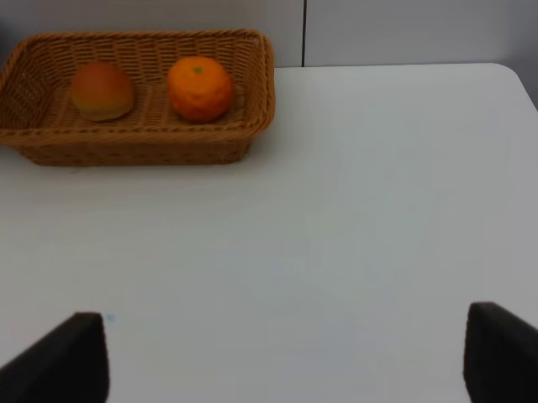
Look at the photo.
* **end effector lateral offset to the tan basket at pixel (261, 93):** 1.0 centimetres to the left
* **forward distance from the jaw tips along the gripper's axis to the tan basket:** 43.3 centimetres
